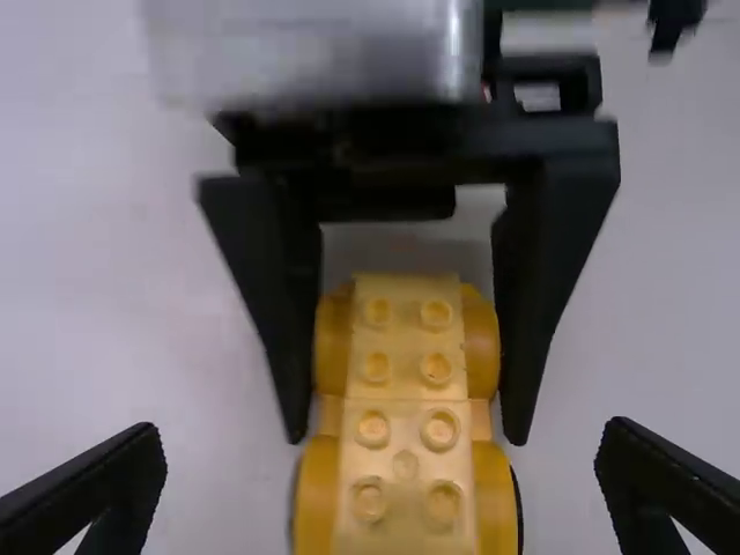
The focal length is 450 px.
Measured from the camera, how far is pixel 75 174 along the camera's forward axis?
212 millimetres

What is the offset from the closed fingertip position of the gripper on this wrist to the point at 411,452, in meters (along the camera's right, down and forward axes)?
(0.007, 0.008, 0.017)

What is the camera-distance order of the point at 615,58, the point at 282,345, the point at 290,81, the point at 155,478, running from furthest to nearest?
1. the point at 615,58
2. the point at 282,345
3. the point at 155,478
4. the point at 290,81

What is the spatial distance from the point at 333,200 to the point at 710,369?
0.147 m

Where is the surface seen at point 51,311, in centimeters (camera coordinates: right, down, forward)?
(-12.9, 1.2, 17.6)

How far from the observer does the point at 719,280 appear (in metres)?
0.178

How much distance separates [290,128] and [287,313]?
51 millimetres

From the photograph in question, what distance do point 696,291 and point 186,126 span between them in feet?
0.795

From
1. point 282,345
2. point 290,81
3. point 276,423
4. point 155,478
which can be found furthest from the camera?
point 276,423

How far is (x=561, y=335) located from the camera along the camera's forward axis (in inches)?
6.58

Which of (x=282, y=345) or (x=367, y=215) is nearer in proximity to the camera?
(x=282, y=345)

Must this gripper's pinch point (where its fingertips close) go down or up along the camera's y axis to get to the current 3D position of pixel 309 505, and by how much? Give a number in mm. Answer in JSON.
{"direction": "down", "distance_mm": 21}

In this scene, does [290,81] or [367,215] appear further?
[367,215]

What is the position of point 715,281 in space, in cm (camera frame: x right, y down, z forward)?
(13.3, 0.0, 17.7)

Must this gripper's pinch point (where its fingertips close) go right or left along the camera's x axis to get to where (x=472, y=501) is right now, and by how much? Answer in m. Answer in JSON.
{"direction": "right", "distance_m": 0.021}

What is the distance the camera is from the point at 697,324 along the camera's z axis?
168mm

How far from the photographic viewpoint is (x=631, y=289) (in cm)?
17.6

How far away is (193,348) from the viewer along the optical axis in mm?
167

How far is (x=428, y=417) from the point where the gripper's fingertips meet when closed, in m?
0.022

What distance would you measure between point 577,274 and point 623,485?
0.160ft

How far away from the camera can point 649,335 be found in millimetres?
167

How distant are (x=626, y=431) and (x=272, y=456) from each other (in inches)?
4.23

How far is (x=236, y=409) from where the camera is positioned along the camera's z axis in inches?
6.13

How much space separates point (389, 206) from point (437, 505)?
0.310ft

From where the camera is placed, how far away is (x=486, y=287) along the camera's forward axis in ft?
0.583

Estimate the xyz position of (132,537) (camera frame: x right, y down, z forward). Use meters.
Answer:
(-0.046, 0.048, 0.083)

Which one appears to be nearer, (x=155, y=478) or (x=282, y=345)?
(x=155, y=478)
